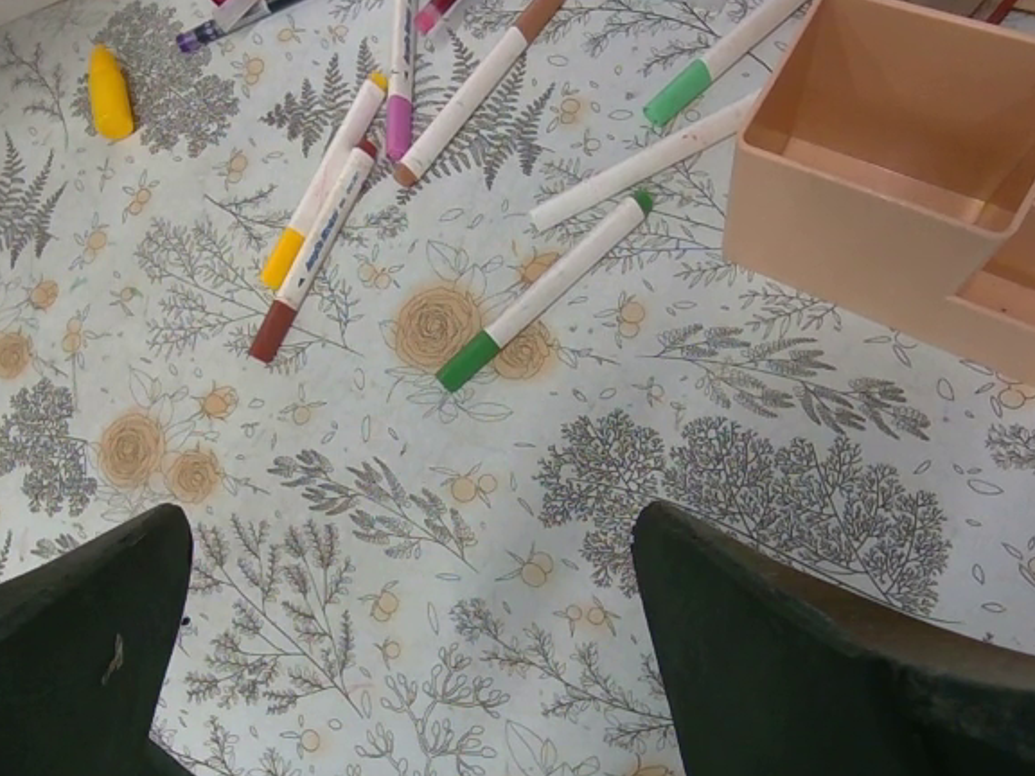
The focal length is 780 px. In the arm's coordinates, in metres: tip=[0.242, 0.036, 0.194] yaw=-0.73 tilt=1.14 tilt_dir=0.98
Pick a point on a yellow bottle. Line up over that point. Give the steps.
Yellow bottle: at (108, 87)
Going straight down, the gripper lands at: (554, 573)
Offset right in the picture ≈ -0.237 m
Offset up in the picture ≈ 0.277 m
Picture right, in the arm's axes = (cos(yaw), sin(yaw)) = (cos(-0.73), sin(-0.73)) = (0.745, -0.667)
Picture up, in the arm's axes = (-sin(yaw), cos(yaw)) = (0.667, 0.745)
Move = offset right × picture right + offset up × picture up = -0.237 × (0.745, -0.667) + 0.277 × (0.667, 0.745) = (0.008, 0.364) m
Goal = tip + move = (0.242, 0.036) + (0.008, 0.364) = (0.250, 0.400) m
Distance to move = √(0.008² + 0.364²) = 0.364 m
Already lined up (within 0.02 m)? 0.364 ≥ 0.02, so no
